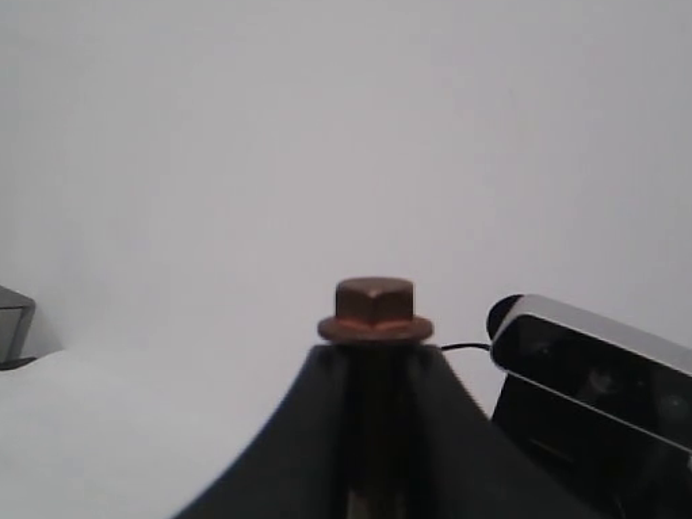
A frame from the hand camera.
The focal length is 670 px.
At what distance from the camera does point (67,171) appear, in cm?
82.5 centimetres.
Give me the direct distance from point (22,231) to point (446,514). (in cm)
87.4 centimetres.
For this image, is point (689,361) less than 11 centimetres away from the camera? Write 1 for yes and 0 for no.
0
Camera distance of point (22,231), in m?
0.842 metres.
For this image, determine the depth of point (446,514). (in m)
0.071 metres.
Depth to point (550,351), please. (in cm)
20.7 centimetres.
